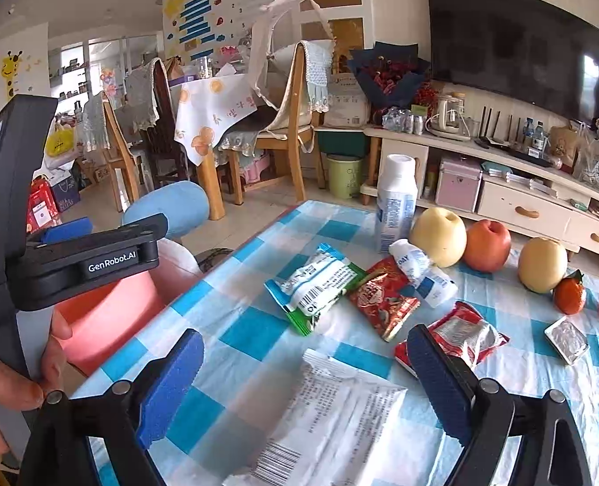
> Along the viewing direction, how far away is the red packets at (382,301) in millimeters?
264 mm
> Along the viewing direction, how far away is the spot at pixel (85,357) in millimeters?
222 mm
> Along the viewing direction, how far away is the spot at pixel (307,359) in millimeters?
229 mm
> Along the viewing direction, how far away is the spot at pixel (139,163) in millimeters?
1520 mm
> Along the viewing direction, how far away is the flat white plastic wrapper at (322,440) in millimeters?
152 mm
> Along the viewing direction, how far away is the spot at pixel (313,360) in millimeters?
228 mm
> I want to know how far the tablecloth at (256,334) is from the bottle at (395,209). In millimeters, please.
228 mm
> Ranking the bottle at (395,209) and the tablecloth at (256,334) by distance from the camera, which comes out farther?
the bottle
